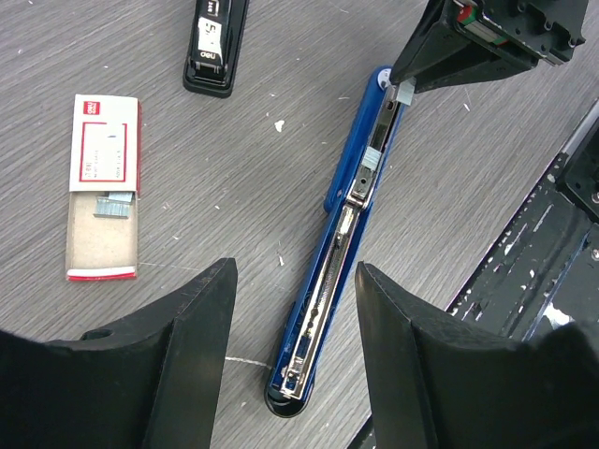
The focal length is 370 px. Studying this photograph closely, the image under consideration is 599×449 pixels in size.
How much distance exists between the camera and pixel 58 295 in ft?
0.705

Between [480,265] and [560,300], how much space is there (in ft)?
0.255

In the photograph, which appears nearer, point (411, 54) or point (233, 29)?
point (411, 54)

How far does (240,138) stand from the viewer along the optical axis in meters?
0.273

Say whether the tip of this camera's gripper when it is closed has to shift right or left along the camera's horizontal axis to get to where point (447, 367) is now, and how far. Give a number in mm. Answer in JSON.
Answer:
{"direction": "right", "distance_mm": 27}

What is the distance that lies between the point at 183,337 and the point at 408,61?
23.3cm

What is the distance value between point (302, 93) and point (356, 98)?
47 mm

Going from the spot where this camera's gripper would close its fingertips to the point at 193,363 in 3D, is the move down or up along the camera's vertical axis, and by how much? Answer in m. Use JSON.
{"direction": "down", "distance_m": 0.018}

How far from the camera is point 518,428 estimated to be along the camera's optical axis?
0.047 meters

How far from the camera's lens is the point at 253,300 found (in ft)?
0.798

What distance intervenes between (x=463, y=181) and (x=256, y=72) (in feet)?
0.648

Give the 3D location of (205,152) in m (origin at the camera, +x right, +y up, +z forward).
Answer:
(-0.068, 0.053, 0.263)

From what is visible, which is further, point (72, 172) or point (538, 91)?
point (538, 91)

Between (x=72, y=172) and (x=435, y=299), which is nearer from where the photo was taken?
(x=72, y=172)

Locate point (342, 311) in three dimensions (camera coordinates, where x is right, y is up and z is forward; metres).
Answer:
(0.030, -0.060, 0.256)

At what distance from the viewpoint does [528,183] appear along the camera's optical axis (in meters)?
0.336

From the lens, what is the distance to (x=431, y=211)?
0.982ft

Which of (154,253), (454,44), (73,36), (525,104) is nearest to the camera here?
(454,44)

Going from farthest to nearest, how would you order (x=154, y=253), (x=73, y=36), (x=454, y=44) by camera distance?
1. (x=73, y=36)
2. (x=154, y=253)
3. (x=454, y=44)

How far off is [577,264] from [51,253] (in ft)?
1.342

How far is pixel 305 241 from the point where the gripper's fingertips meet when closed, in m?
0.115

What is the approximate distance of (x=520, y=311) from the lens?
0.293m

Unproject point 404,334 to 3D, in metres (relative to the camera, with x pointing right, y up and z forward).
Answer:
(0.024, -0.025, 0.083)

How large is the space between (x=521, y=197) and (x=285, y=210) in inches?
8.68

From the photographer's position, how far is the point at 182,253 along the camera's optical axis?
9.44 inches

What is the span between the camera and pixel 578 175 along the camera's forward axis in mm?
343

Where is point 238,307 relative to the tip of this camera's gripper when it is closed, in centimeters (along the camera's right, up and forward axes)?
(-3.8, -3.6, 9.0)
